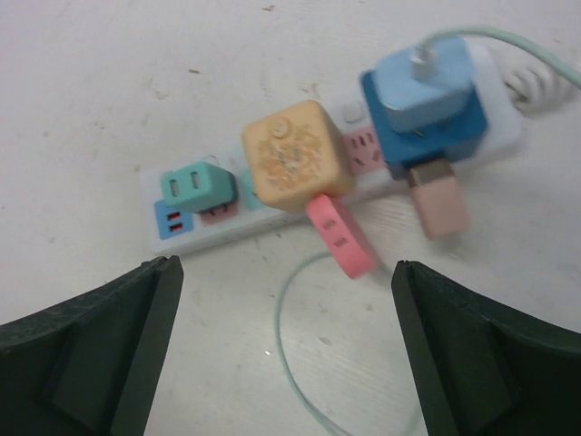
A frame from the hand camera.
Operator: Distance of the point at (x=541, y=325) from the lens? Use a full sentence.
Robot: Measured from the camera, the point at (x=541, y=325) is 3.3in away.
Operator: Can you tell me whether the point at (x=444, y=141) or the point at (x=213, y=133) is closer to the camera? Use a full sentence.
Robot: Between the point at (x=444, y=141) and the point at (x=213, y=133), the one closer to the camera is the point at (x=444, y=141).
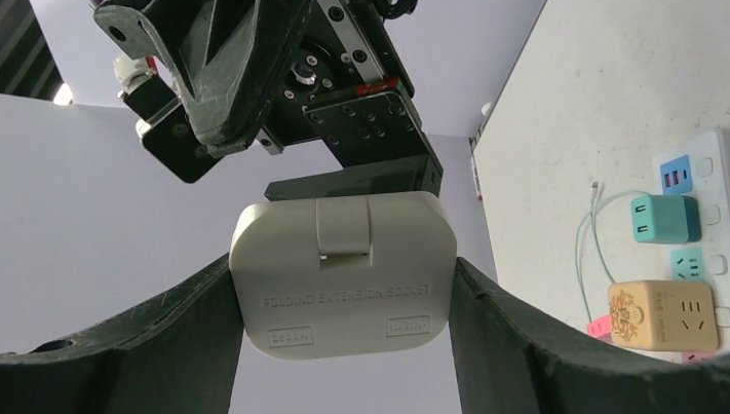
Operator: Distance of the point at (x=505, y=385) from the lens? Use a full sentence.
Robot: Measured from the camera, the point at (x=505, y=385) is 3.3in away.
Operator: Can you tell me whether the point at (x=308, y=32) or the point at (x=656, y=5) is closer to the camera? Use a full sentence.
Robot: Between the point at (x=308, y=32) and the point at (x=656, y=5), the one closer to the camera is the point at (x=308, y=32).
